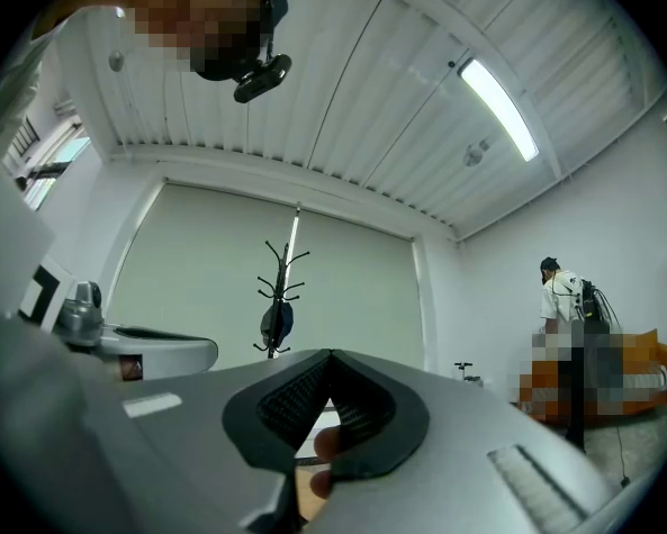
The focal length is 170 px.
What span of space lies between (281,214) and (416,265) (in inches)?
75.98

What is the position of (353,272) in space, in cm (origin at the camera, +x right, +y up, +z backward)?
(22.7, -6.3, -188.4)

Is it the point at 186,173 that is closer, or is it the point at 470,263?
the point at 186,173

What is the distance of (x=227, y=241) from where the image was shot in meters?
1.51

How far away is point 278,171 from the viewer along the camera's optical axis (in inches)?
65.86

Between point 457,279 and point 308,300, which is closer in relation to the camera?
point 308,300

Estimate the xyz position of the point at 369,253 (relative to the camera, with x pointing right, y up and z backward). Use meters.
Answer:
(0.445, 0.167, -2.064)

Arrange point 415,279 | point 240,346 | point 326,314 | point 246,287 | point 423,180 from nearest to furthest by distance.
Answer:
point 240,346, point 246,287, point 326,314, point 423,180, point 415,279

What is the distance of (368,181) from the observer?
1936 mm

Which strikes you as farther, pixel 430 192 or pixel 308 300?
pixel 430 192

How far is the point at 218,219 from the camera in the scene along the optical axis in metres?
1.55

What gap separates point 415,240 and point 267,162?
7.410 ft

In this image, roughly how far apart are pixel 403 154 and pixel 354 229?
1.04 metres

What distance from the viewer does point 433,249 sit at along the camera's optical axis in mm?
2296

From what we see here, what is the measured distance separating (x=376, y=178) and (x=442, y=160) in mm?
796

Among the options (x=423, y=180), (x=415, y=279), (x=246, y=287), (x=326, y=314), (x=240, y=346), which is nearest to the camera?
(x=240, y=346)

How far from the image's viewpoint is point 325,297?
1666mm

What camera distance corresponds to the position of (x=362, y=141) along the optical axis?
4.758ft

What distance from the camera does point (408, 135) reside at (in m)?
1.33

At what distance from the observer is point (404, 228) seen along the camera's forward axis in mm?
2333

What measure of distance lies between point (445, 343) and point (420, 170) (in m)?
2.11

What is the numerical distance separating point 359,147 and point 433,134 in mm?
764

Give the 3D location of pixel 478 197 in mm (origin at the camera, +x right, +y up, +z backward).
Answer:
(2066, 990, -1881)
